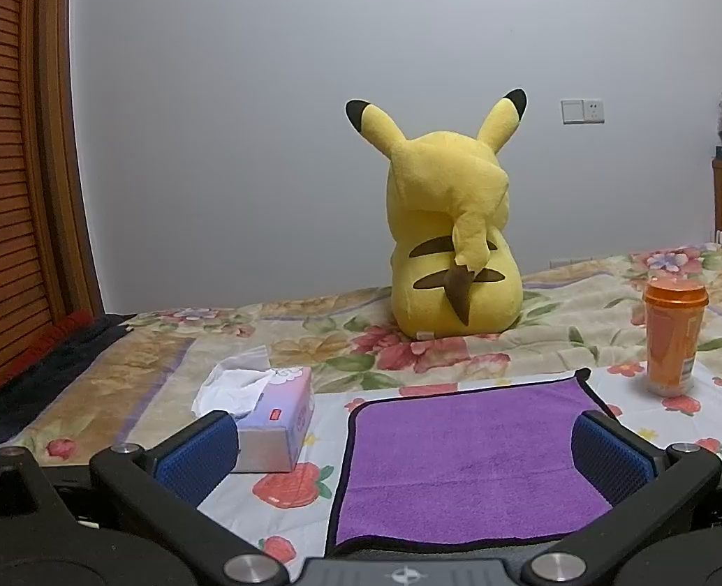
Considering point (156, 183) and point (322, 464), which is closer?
point (322, 464)

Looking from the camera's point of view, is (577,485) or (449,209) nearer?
(577,485)

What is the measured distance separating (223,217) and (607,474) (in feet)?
6.210

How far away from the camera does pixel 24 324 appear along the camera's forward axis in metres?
0.818

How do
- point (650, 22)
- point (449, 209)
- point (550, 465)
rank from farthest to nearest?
1. point (650, 22)
2. point (449, 209)
3. point (550, 465)

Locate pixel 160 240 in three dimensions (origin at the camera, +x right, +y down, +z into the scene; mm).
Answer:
(-783, -203, 1915)

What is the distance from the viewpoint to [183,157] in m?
1.832

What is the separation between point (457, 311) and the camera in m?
0.841

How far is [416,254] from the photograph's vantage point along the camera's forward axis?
0.891m

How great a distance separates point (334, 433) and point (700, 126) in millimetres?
1965

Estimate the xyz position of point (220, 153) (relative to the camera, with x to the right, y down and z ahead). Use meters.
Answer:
(-0.524, -0.511, 1.824)

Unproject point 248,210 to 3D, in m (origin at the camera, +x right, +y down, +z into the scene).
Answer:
(-0.415, -0.302, 1.874)

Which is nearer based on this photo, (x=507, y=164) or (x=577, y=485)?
(x=577, y=485)

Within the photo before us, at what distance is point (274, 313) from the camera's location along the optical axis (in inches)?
44.08

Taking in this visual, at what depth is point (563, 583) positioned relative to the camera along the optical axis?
2.13 inches

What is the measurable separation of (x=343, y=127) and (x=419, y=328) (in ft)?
3.696

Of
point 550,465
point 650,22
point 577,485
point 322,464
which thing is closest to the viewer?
point 577,485

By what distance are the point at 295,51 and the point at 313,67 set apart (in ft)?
0.305

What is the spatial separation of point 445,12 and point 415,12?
0.109 metres

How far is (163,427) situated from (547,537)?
0.497 metres

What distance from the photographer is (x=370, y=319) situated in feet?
3.351

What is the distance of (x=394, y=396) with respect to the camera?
2.122ft

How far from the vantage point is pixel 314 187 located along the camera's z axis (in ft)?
6.052
